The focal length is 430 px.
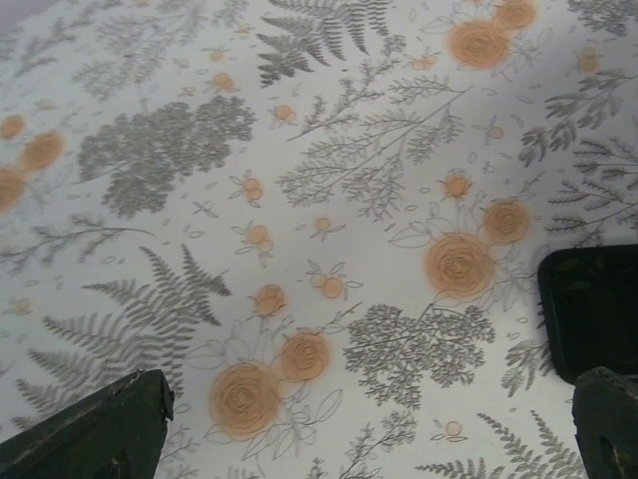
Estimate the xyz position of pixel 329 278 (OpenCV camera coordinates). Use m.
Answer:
(0.007, 0.024, 0.264)

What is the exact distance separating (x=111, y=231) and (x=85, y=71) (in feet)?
0.486

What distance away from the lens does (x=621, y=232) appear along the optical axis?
24.3 cm

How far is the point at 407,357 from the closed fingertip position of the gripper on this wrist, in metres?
0.154

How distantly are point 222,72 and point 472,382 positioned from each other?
28.0 cm

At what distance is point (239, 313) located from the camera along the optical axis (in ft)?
0.873

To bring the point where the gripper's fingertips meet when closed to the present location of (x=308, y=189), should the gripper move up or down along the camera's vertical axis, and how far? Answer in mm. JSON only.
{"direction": "up", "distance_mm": 68}

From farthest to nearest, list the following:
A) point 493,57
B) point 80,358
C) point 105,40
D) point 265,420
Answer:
point 105,40, point 493,57, point 80,358, point 265,420

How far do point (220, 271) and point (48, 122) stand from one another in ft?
0.632

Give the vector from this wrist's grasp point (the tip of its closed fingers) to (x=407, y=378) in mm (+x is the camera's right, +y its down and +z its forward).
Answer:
(38, 43, 142)

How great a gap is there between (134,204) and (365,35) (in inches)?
8.25

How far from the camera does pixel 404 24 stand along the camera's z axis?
32.6 cm

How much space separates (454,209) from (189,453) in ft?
0.683

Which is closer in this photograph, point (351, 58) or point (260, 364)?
point (260, 364)

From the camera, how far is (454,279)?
0.822 feet

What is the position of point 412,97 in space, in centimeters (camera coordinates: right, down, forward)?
(6.6, -10.1, 30.1)

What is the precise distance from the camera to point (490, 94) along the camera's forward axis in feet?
0.956

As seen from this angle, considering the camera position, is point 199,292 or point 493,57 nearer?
point 199,292

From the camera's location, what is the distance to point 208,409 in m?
0.249

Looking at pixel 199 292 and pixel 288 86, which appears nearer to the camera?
pixel 199 292

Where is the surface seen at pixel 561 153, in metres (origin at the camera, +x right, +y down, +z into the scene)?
(0.159, -0.056, 0.267)

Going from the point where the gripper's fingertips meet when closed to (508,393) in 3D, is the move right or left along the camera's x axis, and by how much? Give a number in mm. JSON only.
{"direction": "right", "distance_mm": 92}

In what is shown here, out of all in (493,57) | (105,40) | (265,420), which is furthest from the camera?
(105,40)

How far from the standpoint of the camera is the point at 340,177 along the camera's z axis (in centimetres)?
28.7

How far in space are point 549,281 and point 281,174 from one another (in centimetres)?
18.2

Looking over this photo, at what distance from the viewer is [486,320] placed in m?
0.239

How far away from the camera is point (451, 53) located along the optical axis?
309mm
